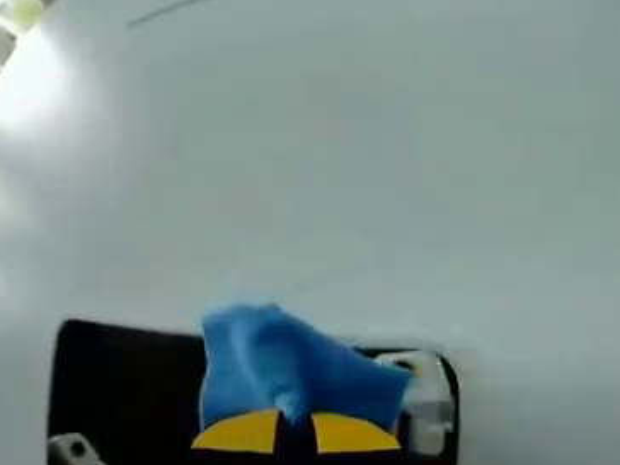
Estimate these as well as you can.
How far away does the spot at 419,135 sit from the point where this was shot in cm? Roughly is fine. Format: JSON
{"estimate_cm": 18}
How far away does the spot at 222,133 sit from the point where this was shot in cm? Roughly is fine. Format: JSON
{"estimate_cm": 21}
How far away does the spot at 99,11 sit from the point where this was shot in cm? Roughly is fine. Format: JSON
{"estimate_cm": 40}
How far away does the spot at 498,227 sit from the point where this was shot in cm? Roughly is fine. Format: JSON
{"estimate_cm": 15}
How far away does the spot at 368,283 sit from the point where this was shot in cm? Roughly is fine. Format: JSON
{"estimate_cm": 16}
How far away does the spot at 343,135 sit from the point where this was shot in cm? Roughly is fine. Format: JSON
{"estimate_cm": 19}
